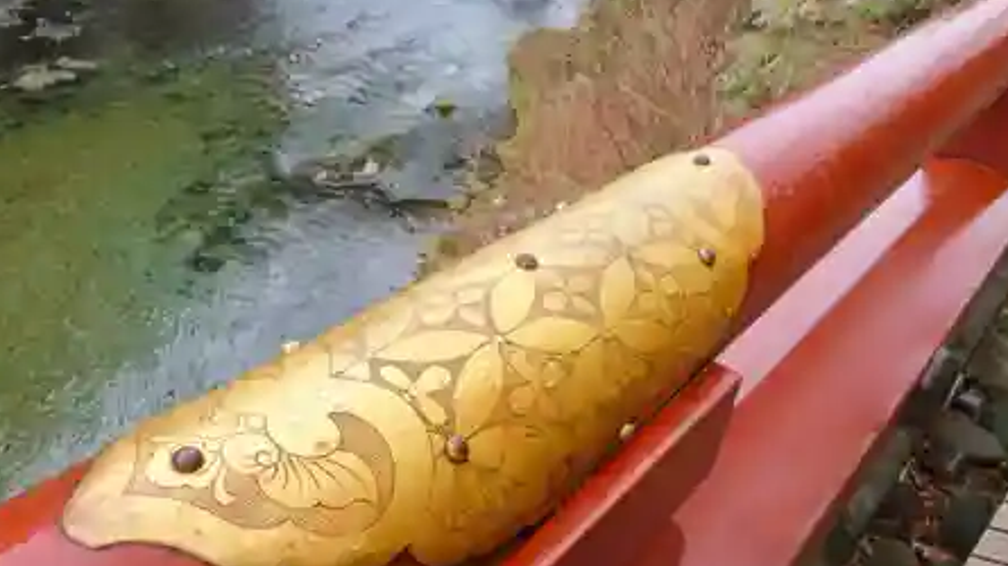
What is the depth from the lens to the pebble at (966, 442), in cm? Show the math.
Edges: (928, 447), (1004, 447)
Real size parallel to the image plane ≈ 14.2 cm
Apparent size = 1004 - 928 = 76 px
Focal length ≈ 1080 px
Depth = focal length × real size / apparent size = 1080 × 14.2 / 76 = 201.8 cm
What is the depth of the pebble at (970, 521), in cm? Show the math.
Edges: (978, 491), (949, 550)
Real size parallel to the image plane ≈ 11.2 cm
Apparent size = √((978 - 949)² + (550 - 491)²) = 66 px
Depth = focal length × real size / apparent size = 1080 × 11.2 / 66 = 183.3 cm
